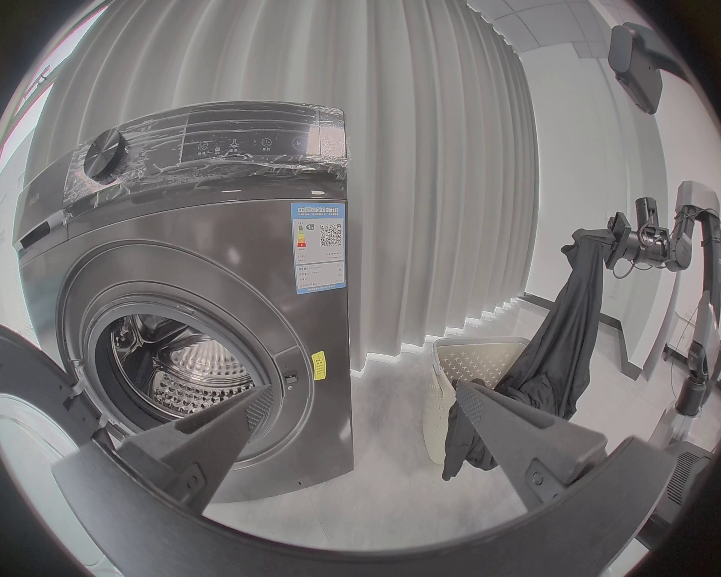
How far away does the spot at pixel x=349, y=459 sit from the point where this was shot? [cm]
42.1 centimeters
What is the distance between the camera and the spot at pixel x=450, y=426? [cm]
34.1 centimeters
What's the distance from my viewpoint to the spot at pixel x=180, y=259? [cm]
16.6 centimeters
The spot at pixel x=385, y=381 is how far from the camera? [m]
0.859 meters
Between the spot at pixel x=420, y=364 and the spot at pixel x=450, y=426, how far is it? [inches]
25.2 inches
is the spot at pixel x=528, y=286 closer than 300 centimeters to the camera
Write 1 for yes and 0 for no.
1
